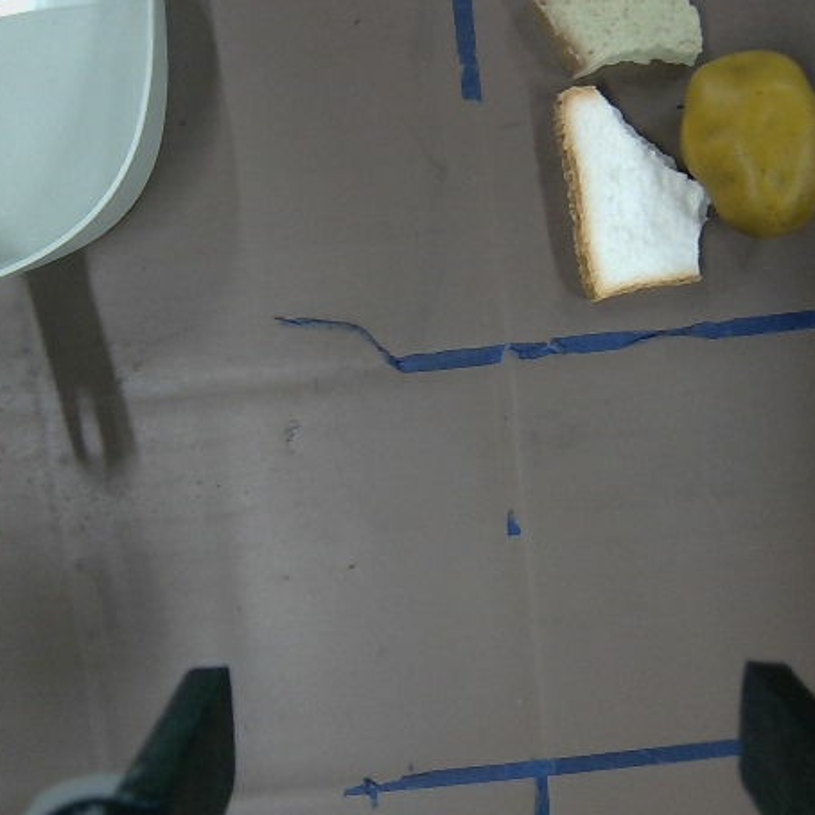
Prompt: To separate the white dustpan located at 6,87 from the bread slice located at 636,209 by inserting the gripper between them, on which side of the white dustpan located at 6,87 does it enter in the image, right or left?
Response: right

Prompt: To push the bread slice located at 636,209 toward the white dustpan located at 6,87, should I put my hand on the right or left side of the bread slice located at 636,209, as seen from the camera?
Response: right

